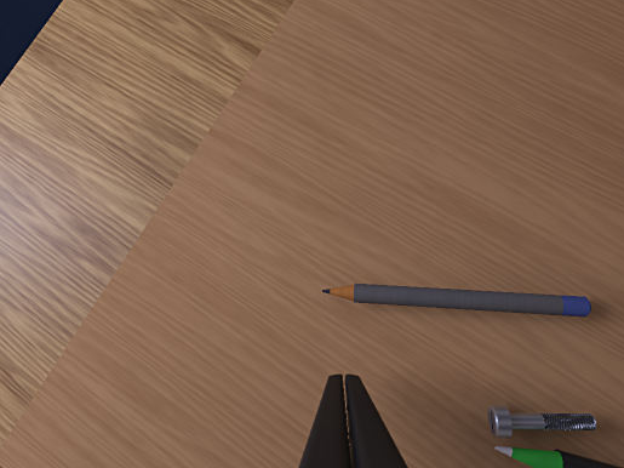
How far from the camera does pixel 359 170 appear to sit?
19.5 cm

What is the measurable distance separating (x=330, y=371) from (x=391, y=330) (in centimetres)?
3.1

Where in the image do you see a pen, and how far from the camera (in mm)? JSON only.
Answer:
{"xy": [465, 300], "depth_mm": 175}

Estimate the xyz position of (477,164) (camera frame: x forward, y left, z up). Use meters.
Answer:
(0.190, -0.071, 0.030)

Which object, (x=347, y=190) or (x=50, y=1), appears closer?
(x=347, y=190)

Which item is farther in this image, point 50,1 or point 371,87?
point 50,1

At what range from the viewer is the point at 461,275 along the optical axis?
18.4 cm

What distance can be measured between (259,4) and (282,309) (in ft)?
0.48

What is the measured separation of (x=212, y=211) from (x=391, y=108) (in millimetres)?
93

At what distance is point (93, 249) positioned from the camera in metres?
0.20

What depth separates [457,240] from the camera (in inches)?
7.33

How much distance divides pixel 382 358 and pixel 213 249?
8.6 cm

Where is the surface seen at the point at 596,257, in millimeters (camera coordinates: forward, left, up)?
(180, -114, -9)

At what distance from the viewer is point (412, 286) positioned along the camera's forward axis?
0.18m

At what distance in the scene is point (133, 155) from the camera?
0.678 feet

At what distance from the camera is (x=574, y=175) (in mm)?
185

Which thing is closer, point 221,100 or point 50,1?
point 221,100

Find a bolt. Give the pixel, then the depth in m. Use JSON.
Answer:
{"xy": [536, 421], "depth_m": 0.166}

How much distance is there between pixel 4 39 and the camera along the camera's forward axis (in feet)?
1.57
